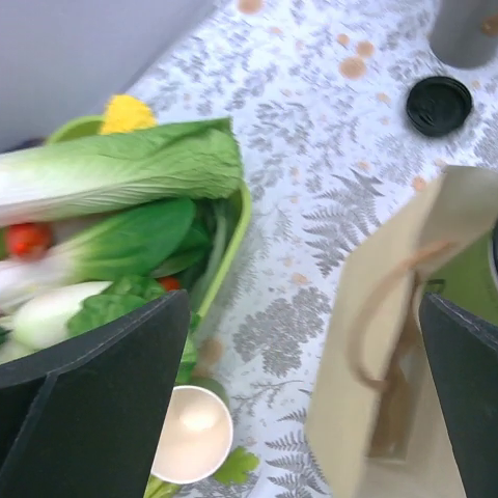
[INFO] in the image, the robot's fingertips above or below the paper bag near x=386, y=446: above
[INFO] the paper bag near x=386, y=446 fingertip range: 38.0 centimeters
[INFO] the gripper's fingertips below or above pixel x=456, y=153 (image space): below
